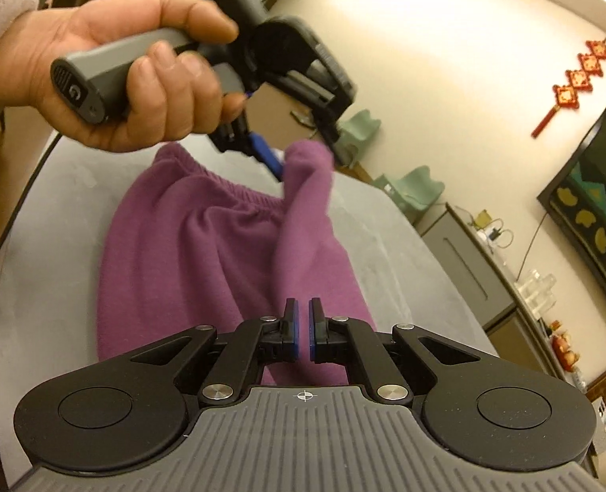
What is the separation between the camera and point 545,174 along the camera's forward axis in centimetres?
115.4

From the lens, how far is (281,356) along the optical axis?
0.087 metres

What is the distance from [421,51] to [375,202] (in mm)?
2005

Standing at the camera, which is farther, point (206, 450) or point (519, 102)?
point (519, 102)

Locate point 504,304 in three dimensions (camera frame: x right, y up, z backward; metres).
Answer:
(0.863, -0.255, -1.039)

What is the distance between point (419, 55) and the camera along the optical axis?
68.38 inches

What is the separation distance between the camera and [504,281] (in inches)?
41.53

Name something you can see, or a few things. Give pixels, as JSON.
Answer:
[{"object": "purple garment", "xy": [190, 259]}, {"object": "elastic waistband", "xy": [222, 188]}]

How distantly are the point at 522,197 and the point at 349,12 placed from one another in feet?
7.981

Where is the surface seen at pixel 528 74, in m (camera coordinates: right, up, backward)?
(1.375, 1.049, -1.175)

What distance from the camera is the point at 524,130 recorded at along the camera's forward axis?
123.5cm

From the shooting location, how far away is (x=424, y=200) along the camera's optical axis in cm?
159.2

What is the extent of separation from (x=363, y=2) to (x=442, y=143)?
1.878 metres

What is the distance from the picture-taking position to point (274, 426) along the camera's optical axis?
0.160 ft

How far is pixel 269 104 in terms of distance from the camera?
88.54 inches

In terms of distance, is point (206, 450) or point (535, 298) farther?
point (535, 298)

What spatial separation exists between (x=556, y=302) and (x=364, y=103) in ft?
6.174

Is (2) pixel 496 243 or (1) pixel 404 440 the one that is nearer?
(1) pixel 404 440
